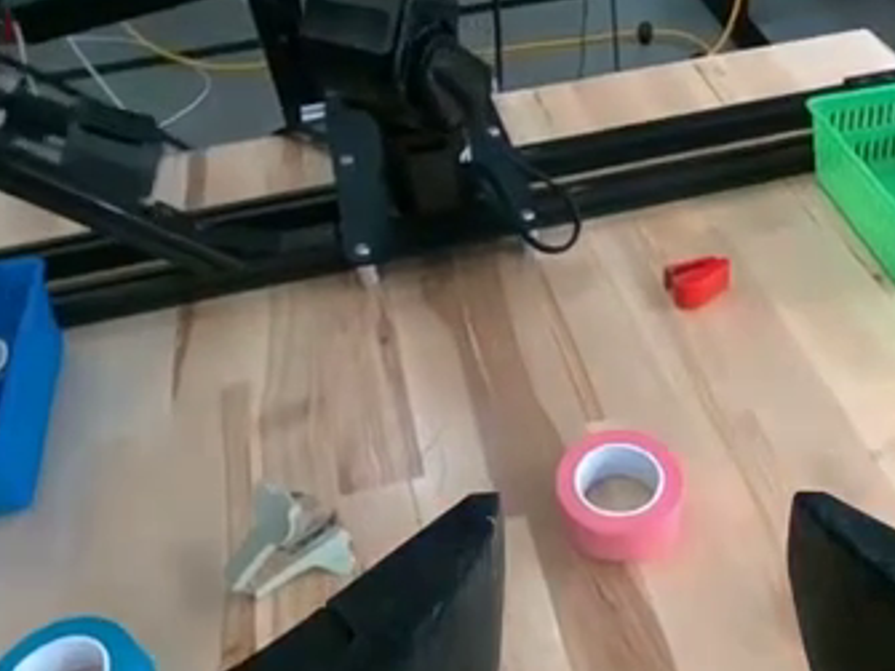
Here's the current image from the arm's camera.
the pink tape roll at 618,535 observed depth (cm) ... 39.5
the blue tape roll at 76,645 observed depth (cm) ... 36.9
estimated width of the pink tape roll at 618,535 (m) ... 0.059
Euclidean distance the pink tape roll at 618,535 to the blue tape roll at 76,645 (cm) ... 24.0
